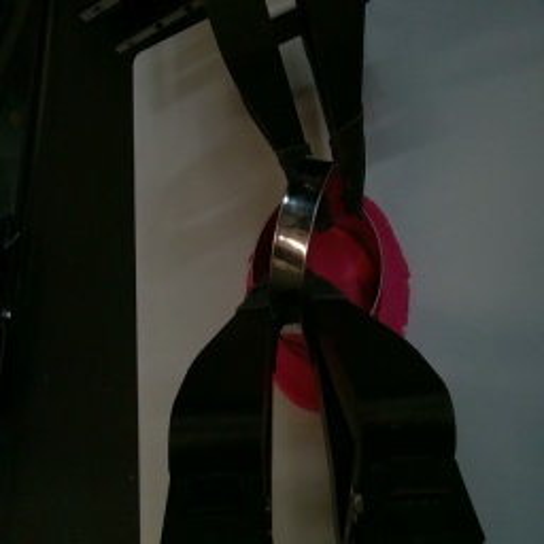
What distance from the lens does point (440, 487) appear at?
0.067m

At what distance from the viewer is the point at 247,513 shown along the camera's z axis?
6.5 cm

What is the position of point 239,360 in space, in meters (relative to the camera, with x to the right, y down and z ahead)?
(-0.008, 0.018, 0.091)

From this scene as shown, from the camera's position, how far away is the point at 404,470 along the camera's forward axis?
69mm

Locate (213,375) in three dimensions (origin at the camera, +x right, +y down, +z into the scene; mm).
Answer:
(-14, 19, 84)

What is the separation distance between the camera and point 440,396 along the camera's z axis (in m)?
0.072

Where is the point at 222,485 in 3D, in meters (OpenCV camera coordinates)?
(-0.010, 0.033, 0.069)

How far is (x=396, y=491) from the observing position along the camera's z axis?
2.63 inches

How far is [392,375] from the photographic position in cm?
7.9

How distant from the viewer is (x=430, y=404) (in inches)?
2.81

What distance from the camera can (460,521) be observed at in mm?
63

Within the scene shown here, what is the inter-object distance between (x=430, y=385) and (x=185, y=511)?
2.22 inches

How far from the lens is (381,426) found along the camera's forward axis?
70 millimetres
